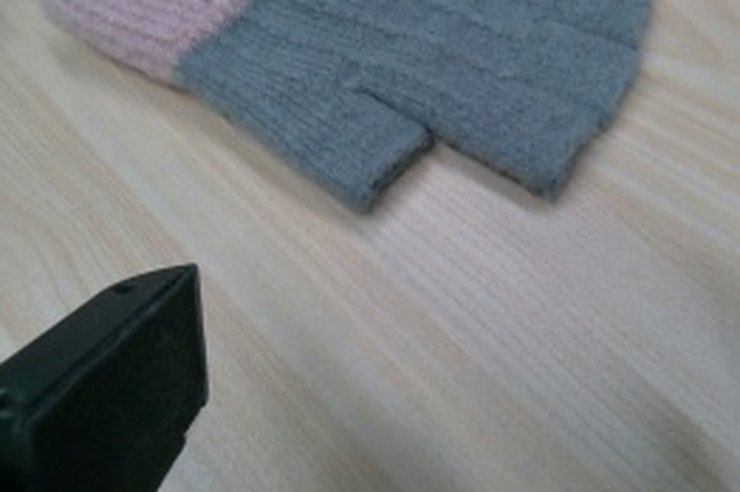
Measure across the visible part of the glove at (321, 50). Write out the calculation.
Actual size ≈ 16.3 cm
Edge pixels: (57, 22), (627, 84)
Size in the image = √((627 − 57)² + (84 − 22)²) = 573 px
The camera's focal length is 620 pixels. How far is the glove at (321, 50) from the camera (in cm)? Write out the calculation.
Depth = focal length × actual size ÷ size in the image = 620 × 16.3 ÷ 573 = 17.6 cm
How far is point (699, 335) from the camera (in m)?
0.126
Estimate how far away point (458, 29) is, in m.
0.165
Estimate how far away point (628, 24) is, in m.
0.164
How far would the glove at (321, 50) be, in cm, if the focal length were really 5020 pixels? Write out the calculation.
Depth = focal length × actual size ÷ size in the image = 5020 × 16.3 ÷ 573 = 142.8 cm
